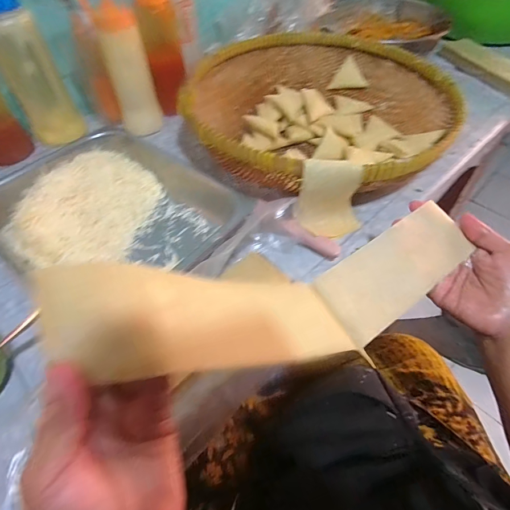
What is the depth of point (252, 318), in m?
0.227
